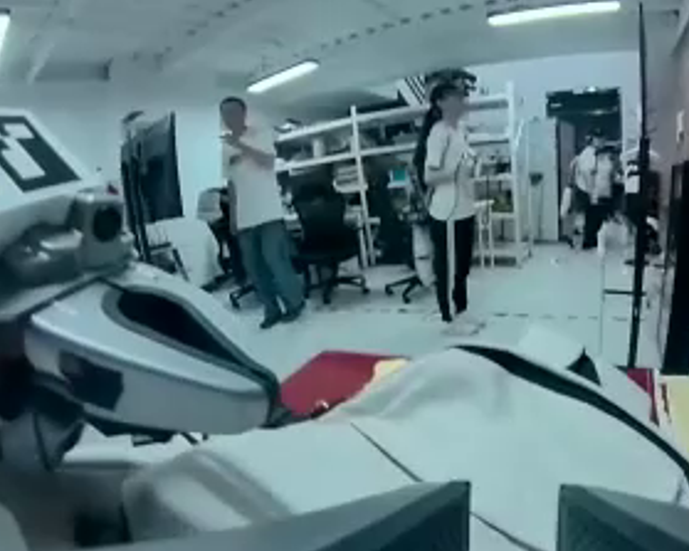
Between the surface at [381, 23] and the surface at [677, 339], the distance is 4382 millimeters.
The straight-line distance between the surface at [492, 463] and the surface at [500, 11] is 3609 millimeters.
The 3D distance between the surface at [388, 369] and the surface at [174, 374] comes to 360 millimeters.
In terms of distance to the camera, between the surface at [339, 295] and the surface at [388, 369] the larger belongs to the surface at [339, 295].
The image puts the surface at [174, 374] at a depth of 149 millimeters.
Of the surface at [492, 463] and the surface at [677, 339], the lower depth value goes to the surface at [492, 463].
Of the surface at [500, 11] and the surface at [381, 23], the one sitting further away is the surface at [381, 23].
